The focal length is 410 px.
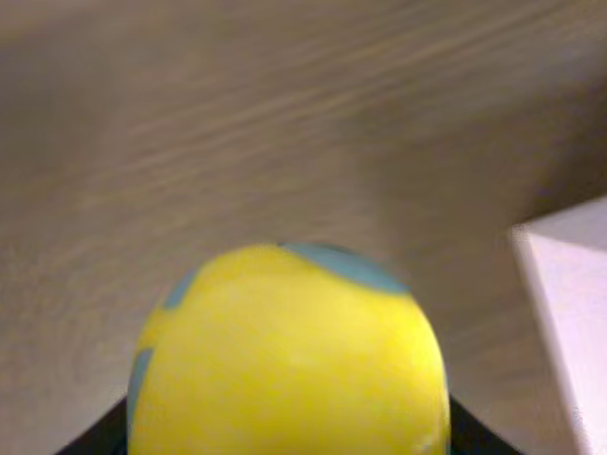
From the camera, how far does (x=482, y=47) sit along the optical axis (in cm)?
21.5

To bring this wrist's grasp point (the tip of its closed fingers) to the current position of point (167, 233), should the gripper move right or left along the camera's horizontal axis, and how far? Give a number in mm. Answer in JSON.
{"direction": "left", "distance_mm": 73}

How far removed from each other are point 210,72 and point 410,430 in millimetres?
207

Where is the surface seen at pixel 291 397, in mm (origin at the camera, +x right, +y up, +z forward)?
(-2, -24, 59)

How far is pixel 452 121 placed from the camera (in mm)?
219

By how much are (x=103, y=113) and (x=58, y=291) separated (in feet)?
0.35

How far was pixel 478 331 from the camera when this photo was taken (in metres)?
0.23

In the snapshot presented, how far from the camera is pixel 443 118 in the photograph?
0.22 metres

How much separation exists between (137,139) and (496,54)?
0.645 feet

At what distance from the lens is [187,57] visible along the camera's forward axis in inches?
8.65

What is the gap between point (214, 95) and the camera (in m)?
0.22

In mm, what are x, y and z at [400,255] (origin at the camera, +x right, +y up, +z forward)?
(53, -16, 226)

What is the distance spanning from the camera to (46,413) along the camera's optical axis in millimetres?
241

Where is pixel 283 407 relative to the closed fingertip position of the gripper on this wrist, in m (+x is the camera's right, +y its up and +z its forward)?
(0.001, 0.008, -0.037)

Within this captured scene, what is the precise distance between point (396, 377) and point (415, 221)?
170 millimetres

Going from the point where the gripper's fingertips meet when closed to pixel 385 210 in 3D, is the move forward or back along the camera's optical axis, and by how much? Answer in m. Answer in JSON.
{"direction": "forward", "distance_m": 0.129}

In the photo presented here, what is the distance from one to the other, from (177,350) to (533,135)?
0.22m

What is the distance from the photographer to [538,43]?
0.701 ft

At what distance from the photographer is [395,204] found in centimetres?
22.3

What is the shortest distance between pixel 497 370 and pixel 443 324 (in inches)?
1.61

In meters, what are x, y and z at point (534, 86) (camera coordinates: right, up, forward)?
(0.120, 0.073, 0.216)

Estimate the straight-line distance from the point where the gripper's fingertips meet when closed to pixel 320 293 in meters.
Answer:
0.04
